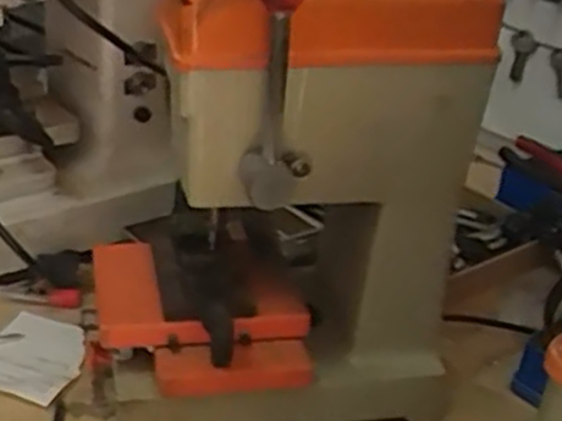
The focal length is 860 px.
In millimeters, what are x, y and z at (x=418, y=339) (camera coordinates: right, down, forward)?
(95, 90, 602)

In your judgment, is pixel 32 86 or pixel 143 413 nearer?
pixel 143 413

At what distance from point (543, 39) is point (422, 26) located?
1.610ft

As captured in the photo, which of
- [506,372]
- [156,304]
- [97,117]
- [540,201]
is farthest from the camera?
[540,201]

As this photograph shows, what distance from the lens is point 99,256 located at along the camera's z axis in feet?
2.031

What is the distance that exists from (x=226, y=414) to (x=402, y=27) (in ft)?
0.891

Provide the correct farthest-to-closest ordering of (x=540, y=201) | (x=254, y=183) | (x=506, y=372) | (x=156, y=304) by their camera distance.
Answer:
(x=540, y=201)
(x=506, y=372)
(x=156, y=304)
(x=254, y=183)

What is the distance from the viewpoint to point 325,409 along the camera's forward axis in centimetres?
58.6

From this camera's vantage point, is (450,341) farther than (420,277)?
Yes

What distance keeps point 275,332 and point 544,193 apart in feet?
1.339

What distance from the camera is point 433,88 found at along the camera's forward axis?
520 mm

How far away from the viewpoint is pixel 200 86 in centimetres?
48.9

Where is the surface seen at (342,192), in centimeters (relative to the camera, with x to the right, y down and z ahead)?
(3.9, -1.1, 55.9)

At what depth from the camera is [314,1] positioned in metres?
0.495

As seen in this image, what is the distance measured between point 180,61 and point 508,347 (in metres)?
0.376

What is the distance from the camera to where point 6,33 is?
881 mm

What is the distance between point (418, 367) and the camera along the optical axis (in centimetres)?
60.3

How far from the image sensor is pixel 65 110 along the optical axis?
0.794 meters

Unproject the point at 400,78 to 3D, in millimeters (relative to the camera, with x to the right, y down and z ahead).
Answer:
(69, -77, 522)

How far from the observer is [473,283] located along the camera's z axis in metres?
0.762

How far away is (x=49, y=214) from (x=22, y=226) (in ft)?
0.096

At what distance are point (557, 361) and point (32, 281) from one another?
0.548m

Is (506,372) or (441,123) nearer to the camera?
(441,123)
